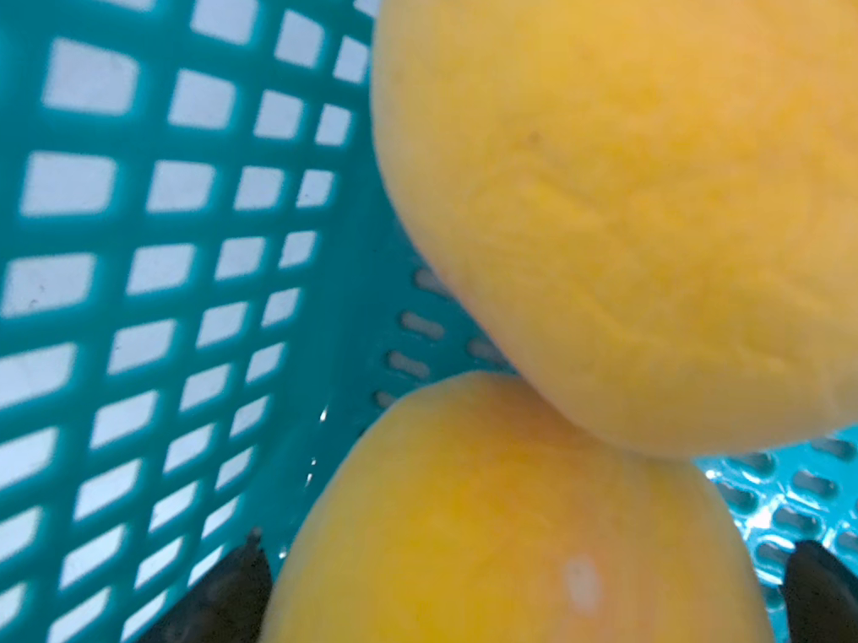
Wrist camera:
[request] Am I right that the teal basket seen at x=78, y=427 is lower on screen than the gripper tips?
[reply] no
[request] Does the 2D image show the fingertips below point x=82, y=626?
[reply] no
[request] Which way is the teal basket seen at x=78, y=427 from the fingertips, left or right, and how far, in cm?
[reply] left 5.5 cm
